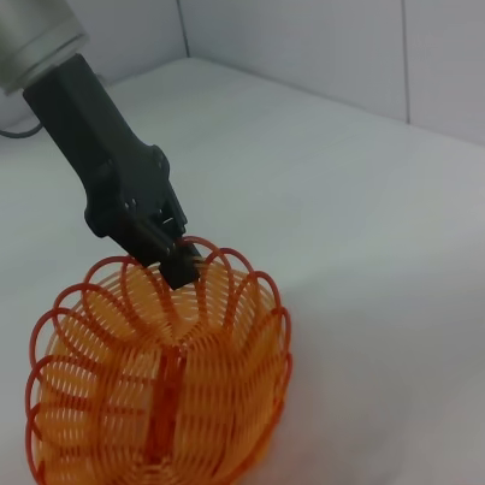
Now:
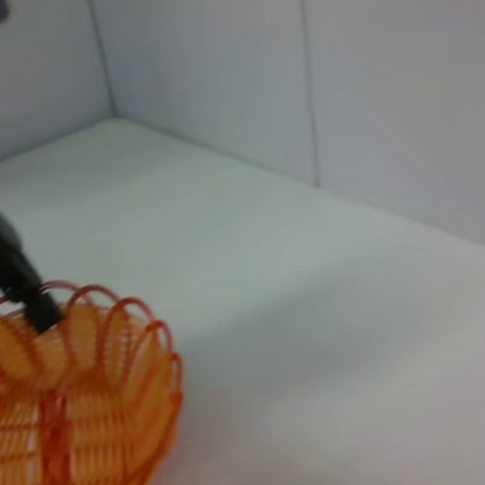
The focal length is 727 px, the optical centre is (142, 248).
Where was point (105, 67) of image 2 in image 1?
[178, 3]
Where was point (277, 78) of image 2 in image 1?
[368, 7]
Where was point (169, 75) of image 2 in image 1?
[247, 8]
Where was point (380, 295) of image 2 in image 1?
[481, 236]
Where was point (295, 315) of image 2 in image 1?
[387, 256]
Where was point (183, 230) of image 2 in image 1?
[263, 170]
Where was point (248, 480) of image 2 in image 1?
[340, 421]
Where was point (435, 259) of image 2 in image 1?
out of view
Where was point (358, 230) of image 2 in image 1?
[454, 169]
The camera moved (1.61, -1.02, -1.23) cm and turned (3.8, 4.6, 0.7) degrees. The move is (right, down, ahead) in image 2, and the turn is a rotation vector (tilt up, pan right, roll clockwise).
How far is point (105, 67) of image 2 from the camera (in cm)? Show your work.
Same point in image 1: (178, 3)
Lens distortion: small
Without the rotation = (178, 3) rotated by (-3.8, -4.6, -0.7) degrees = (117, 56)
Shift in x = 117 − 105 = 12 px
Pixels from centre = 117 − 142 = -25 px
Depth = (focal length × move right − pixels from centre × move ahead) ÷ shift = (727 × 1.61 − (-25) × (-1.23)) ÷ 12 = (1170.47 − 30.75) ÷ 12 = 1139.72 ÷ 12 = 95.0 cm
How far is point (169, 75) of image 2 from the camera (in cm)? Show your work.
Same point in image 1: (247, 8)
Lens distortion: small
Without the rotation = (247, 8) rotated by (-3.8, -4.6, -0.7) degrees = (184, 61)
Shift in x = 184 − 169 = 15 px
Pixels from centre = 184 − 142 = 42 px
Depth = (focal length × move right − pixels from centre × move ahead) ÷ shift = (727 × 1.61 − 42 × (-1.23)) ÷ 15 = (1170.47 − (-51.66)) ÷ 15 = 1222.13 ÷ 15 = 81.5 cm
